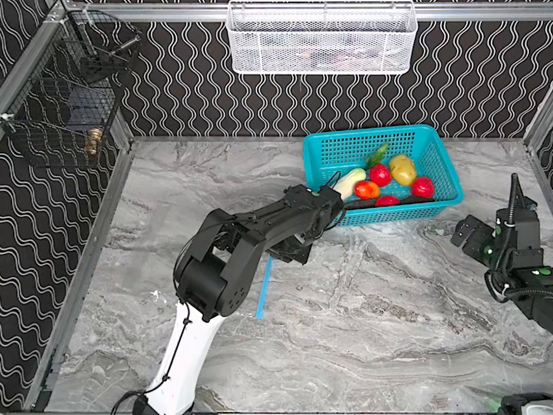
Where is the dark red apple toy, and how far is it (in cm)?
(381, 176), 108.3 cm
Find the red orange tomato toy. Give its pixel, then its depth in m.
(365, 189), 1.049 m
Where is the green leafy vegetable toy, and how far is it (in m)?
(376, 159), 1.116 m
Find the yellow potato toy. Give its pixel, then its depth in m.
(402, 169), 1.103 m
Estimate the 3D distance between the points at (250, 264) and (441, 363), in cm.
50.7
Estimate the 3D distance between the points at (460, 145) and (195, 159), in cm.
75.5
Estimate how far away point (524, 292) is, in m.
0.623
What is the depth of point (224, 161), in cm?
117.7
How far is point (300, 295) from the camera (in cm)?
93.8
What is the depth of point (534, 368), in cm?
84.1
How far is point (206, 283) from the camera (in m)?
0.585
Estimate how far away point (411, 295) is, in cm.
93.8
